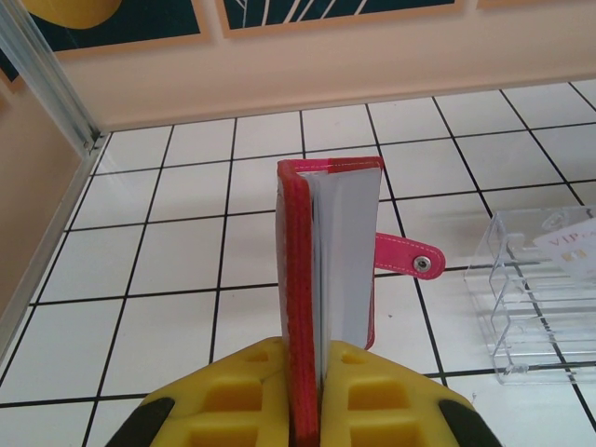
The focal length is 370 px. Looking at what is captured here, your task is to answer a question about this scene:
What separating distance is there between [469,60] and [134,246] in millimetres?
542

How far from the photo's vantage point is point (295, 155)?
49.8cm

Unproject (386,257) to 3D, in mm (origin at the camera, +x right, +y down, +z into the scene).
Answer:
(53, 19, 216)

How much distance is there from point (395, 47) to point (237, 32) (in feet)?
0.75

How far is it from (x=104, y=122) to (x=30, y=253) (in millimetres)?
260

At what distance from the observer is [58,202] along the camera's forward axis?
530 millimetres

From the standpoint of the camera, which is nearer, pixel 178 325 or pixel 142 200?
pixel 178 325

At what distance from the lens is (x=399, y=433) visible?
0.06 meters

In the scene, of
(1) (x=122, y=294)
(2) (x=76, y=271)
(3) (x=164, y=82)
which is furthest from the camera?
(3) (x=164, y=82)

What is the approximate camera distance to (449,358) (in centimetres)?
31.3

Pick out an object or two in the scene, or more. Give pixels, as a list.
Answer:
- card holder (326, 242)
- pale card marked VIP (564, 244)

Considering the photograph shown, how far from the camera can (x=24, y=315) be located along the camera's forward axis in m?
0.38

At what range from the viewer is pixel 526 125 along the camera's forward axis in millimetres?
490

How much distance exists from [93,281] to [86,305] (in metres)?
0.03

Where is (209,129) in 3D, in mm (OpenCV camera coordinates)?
(-130, -144, 555)

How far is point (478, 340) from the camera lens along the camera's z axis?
1.048 feet

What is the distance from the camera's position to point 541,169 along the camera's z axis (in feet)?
1.44

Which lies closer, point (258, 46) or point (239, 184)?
point (239, 184)
